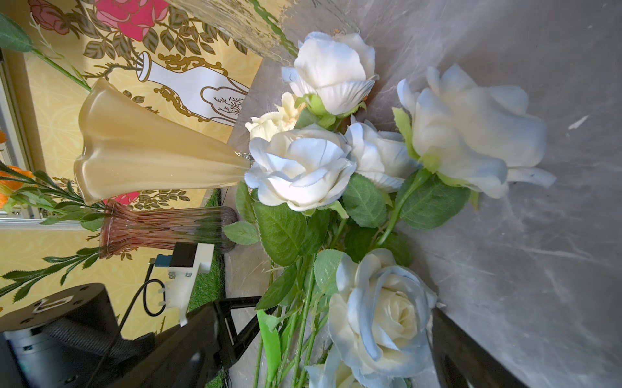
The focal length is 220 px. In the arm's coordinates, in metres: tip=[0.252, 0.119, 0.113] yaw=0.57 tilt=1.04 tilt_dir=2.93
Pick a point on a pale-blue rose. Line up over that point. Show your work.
Pale-blue rose: at (383, 312)
Where the gripper would land: (422, 290)
Offset right in the picture ≈ -0.014 m
Offset up in the picture ≈ -0.012 m
Picture right, in the arm's axes = (cos(yaw), sin(yaw)) = (cos(0.57), sin(0.57)) = (0.842, 0.540)
Picture up, in the arm's axes = (-sin(yaw), cos(yaw)) = (-0.540, 0.842)
Move = offset right · picture right + offset up · picture up = -0.014 · (0.842, 0.540) + (-0.012) · (-0.540, 0.842) = (-0.005, -0.018) m
Target = tip + move = (0.252, 0.119) + (-0.005, -0.018) = (0.247, 0.101) m
Length of the move = √((-0.005)² + (-0.018)²) = 0.019 m
Lined up before the move (within 0.02 m)? 0.019 < 0.02, so yes
